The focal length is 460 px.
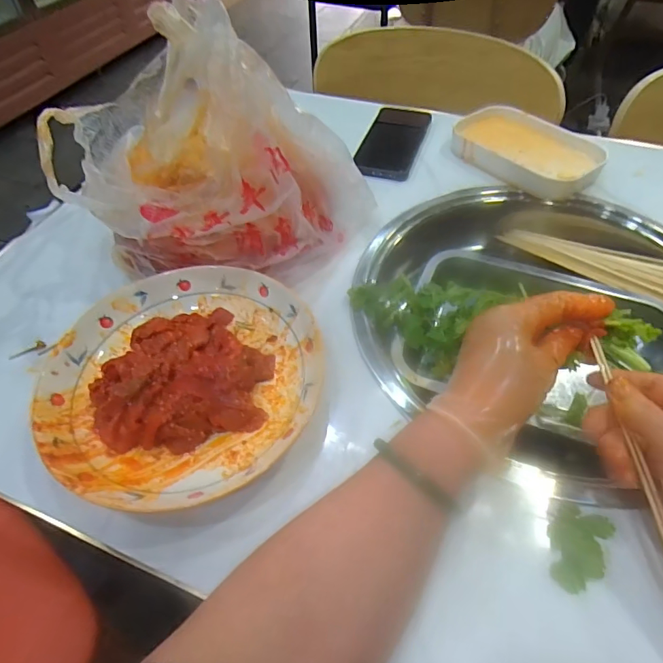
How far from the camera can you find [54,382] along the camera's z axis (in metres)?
0.38

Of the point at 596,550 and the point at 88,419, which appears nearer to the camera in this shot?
the point at 596,550

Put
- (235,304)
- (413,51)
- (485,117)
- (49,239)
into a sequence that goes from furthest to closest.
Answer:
(413,51) → (485,117) → (49,239) → (235,304)

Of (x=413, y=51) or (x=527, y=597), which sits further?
(x=413, y=51)

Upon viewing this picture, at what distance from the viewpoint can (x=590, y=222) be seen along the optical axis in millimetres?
558

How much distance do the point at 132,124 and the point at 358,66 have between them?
40.5 centimetres

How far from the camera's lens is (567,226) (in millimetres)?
572

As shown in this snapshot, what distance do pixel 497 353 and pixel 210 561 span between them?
0.833 feet

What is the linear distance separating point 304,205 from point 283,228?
0.04 meters

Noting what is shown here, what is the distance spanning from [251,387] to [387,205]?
313 mm

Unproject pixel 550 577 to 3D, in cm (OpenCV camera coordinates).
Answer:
(14.7, 16.5, 31.0)

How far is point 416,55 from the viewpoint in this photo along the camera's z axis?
0.73 meters

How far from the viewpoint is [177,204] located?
40.2 cm

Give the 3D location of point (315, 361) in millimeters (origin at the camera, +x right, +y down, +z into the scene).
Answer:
(-14, 25, 388)

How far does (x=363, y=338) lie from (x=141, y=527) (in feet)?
0.79

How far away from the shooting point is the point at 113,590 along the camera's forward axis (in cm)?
97.1

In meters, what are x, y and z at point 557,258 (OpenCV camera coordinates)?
(0.270, -0.087, 0.540)

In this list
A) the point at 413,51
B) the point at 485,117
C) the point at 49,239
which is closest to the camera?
the point at 49,239

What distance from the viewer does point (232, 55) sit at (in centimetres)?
33.4

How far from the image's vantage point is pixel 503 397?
314mm

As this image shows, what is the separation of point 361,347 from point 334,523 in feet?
0.62

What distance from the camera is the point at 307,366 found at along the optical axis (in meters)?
0.39

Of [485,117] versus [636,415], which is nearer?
[636,415]
